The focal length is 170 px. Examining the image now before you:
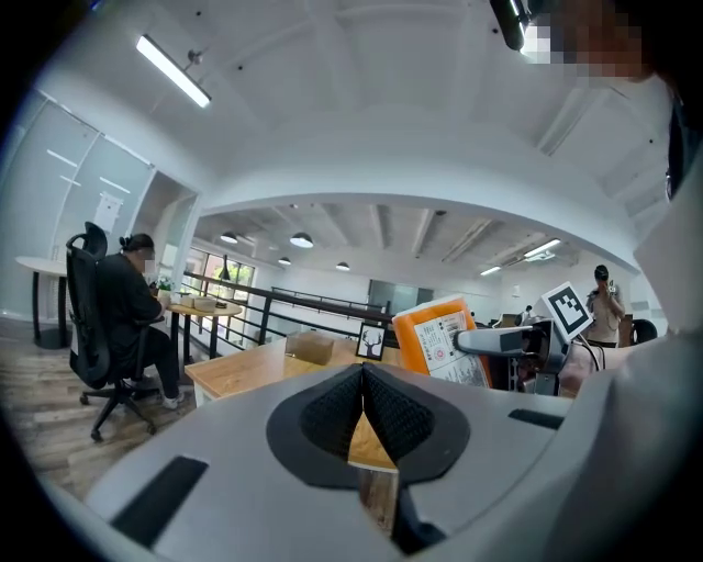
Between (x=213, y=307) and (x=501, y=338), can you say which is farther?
(x=213, y=307)

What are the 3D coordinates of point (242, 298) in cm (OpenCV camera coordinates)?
(-557.1, 81.4, 702.9)

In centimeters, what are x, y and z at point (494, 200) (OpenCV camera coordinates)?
(141.1, -83.8, 133.3)

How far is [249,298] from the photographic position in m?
7.129

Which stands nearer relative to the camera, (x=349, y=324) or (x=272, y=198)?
(x=272, y=198)

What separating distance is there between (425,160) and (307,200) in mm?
1475

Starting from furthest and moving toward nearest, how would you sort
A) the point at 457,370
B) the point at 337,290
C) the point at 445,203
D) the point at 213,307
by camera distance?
1. the point at 337,290
2. the point at 445,203
3. the point at 213,307
4. the point at 457,370

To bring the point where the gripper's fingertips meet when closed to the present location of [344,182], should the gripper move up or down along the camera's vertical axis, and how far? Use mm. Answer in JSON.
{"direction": "up", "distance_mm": 1154}

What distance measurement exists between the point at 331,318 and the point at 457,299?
745.2 cm

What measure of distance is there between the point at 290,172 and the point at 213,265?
6.007 metres

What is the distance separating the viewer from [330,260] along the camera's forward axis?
7.274 meters

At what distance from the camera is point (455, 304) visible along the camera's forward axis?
18.4 centimetres

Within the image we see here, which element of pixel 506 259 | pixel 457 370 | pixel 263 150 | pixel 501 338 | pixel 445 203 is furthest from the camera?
pixel 506 259

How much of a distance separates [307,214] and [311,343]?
534.7 cm

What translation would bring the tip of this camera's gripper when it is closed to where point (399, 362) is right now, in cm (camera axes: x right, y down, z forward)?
(23.8, 43.9, 81.6)

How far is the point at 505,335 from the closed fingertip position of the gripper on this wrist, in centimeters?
14.9

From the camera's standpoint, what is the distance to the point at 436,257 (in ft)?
20.825

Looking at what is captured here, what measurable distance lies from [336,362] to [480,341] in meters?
0.763

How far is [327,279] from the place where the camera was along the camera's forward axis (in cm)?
715.7

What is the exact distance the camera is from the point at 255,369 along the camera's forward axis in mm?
526

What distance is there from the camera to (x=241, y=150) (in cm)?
237.2

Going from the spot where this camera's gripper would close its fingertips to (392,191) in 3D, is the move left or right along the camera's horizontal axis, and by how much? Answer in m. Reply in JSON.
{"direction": "right", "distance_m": 0.343}

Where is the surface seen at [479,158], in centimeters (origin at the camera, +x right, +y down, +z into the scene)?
(142.7, -144.8, 143.2)

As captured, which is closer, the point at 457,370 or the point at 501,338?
the point at 501,338

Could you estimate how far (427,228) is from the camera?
4.881 meters

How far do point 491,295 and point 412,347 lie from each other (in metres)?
7.656

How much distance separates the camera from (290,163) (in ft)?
6.444
